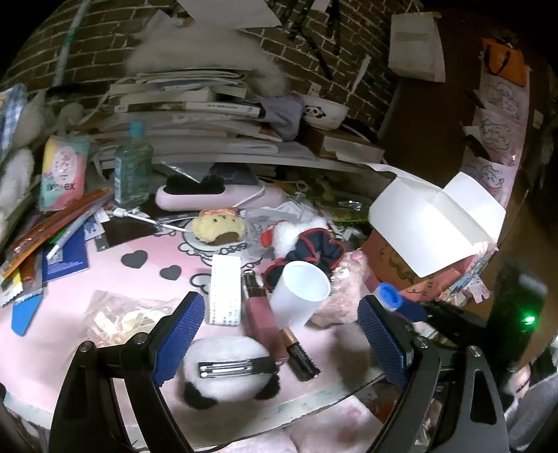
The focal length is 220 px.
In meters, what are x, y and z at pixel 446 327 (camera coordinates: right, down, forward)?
(0.163, 0.088, 0.148)

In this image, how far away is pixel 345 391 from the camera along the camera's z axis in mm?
139

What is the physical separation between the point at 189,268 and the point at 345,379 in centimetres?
17.8

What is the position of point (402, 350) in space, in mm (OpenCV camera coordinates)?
(47, 43, 64)

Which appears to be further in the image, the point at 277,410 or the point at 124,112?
the point at 124,112

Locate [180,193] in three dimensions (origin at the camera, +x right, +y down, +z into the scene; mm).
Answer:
(-122, -56, 243)

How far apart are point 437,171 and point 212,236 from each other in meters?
0.694

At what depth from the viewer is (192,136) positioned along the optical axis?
27.2 cm

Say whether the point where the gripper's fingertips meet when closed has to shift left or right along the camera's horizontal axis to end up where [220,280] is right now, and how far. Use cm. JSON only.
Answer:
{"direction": "left", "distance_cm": 4.8}

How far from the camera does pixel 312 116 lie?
0.367 metres

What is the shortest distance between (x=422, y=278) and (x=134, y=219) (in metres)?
0.365

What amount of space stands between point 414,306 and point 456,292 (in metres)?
0.150

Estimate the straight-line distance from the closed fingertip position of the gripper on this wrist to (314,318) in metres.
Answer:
0.072

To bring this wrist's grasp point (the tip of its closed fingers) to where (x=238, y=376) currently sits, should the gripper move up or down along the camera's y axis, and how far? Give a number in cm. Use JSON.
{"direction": "down", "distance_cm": 4.8}

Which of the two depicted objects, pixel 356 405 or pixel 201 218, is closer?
pixel 201 218

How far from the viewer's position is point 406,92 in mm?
597

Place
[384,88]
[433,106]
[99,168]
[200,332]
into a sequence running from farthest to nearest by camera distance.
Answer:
[384,88], [433,106], [99,168], [200,332]

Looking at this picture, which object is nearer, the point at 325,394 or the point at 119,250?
the point at 325,394

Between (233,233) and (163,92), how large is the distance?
0.263 m

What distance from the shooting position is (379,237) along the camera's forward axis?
0.290 m

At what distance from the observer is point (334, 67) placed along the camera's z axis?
54.3 cm

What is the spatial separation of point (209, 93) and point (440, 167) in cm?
67.6

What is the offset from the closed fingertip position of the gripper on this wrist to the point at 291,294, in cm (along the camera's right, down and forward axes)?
(0.9, 0.6, 2.0)

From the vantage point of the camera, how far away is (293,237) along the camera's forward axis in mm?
206

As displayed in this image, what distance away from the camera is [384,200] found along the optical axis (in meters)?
0.245

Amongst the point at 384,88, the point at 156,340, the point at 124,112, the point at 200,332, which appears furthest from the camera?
the point at 384,88

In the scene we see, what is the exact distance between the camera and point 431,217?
0.189 m
